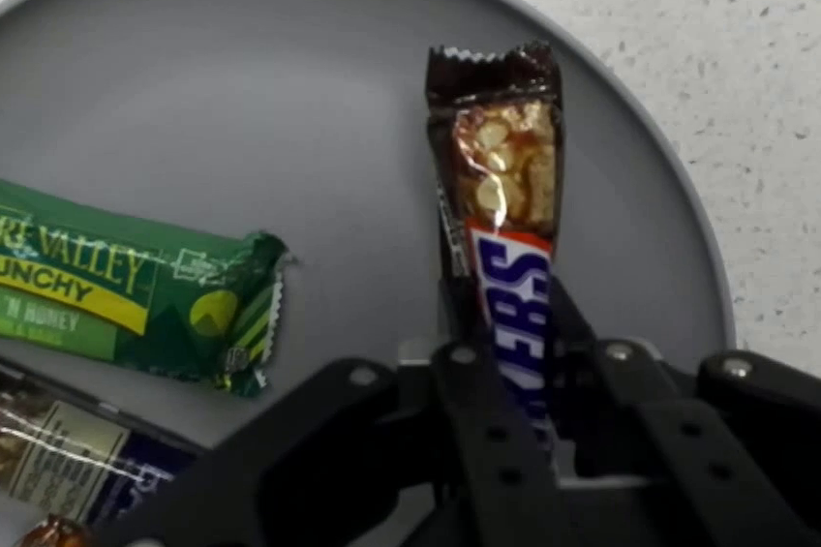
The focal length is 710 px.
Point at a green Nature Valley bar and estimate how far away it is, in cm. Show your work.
Position in the image: (37, 266)
Opposite edges: (0, 335), (34, 190)
Apparent span = sqrt((34 - 0)^2 + (335 - 190)^2) = 149 px
Actual span: about 4.0 cm
Depth = focal length * actual span / apparent span = 710 * 4.0 / 149 = 19.1 cm
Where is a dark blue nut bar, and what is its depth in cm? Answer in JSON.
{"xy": [10, 436], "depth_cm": 20.4}
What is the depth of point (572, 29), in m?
0.196
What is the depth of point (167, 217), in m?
0.208
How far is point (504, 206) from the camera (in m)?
0.154
